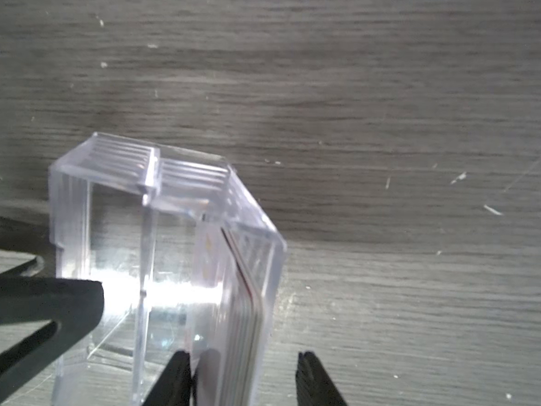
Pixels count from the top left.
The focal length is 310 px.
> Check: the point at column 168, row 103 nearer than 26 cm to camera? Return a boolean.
True
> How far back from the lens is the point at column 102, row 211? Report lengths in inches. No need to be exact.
5 in.
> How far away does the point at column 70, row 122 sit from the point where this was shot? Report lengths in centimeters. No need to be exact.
13 cm.
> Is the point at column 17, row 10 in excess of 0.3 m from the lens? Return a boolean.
False
